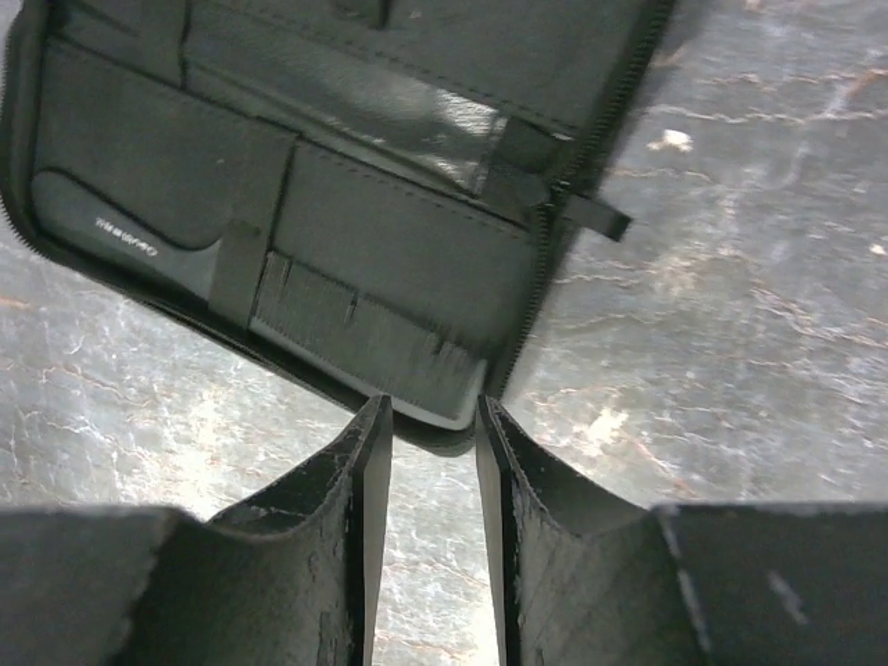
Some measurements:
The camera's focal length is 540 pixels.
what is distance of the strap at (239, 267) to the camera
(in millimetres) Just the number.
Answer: 215
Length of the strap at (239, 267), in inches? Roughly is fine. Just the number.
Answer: 3
